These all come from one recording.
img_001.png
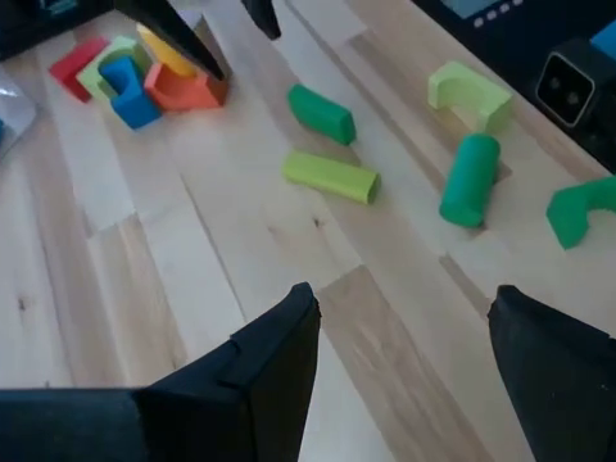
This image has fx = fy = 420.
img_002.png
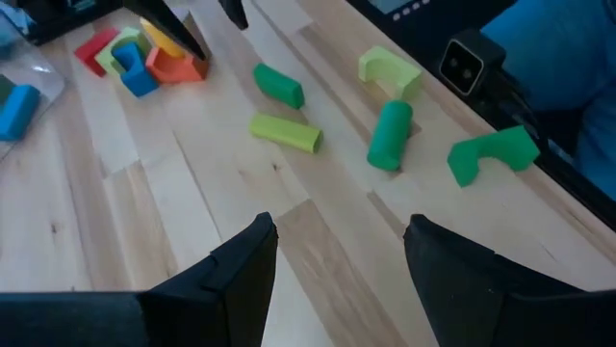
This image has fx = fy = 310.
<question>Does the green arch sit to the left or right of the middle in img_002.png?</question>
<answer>right</answer>
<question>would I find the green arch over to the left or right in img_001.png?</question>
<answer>right</answer>
